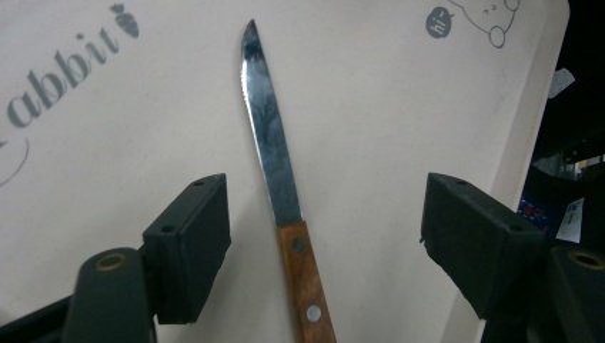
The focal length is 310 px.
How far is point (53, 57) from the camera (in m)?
0.14
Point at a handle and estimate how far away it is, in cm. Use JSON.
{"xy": [314, 322], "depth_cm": 12.8}
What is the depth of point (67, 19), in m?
0.14
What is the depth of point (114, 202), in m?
0.13
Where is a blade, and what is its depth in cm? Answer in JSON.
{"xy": [258, 95], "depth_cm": 15.7}
